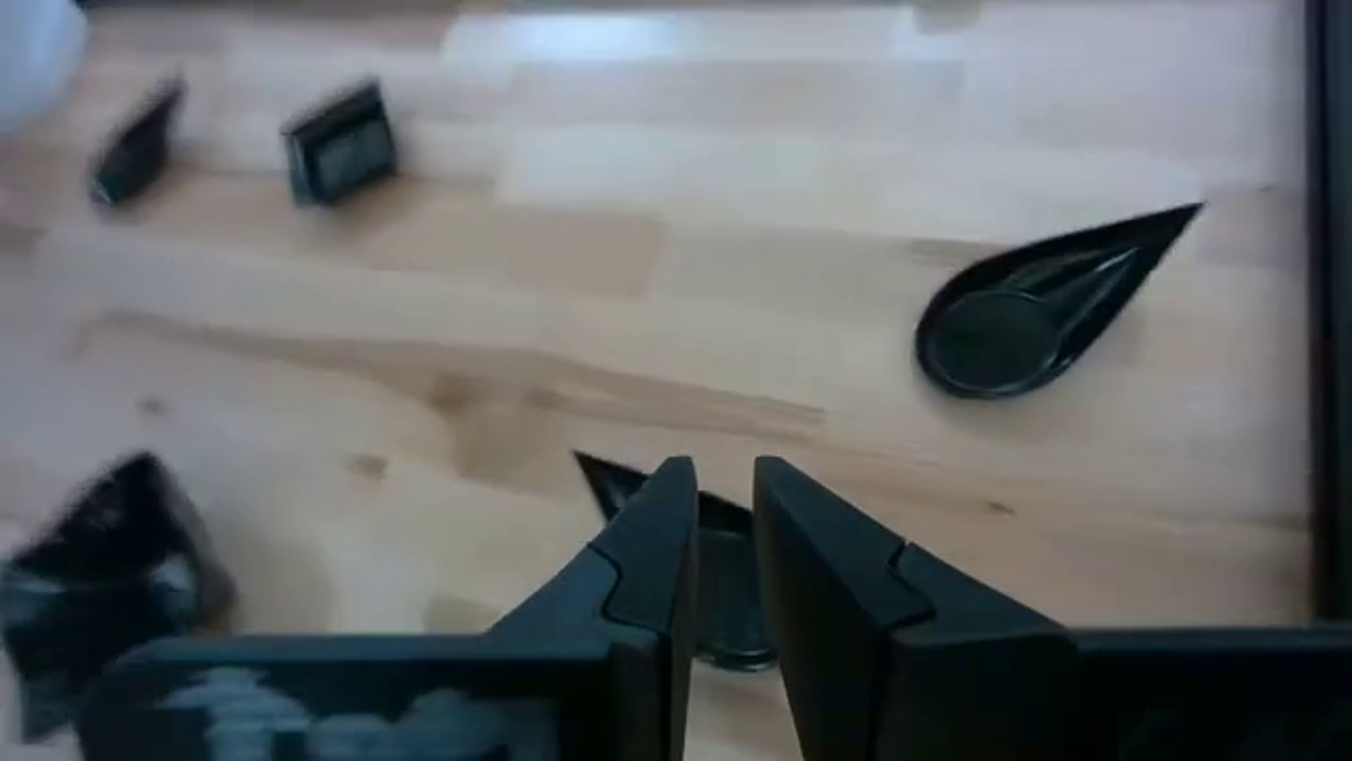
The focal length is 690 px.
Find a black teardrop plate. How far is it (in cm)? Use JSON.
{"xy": [1029, 305], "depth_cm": 23.2}
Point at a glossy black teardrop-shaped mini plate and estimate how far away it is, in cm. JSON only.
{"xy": [115, 582], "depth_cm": 28.6}
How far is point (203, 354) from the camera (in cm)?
35.1
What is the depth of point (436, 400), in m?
0.30
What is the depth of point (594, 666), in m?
0.03
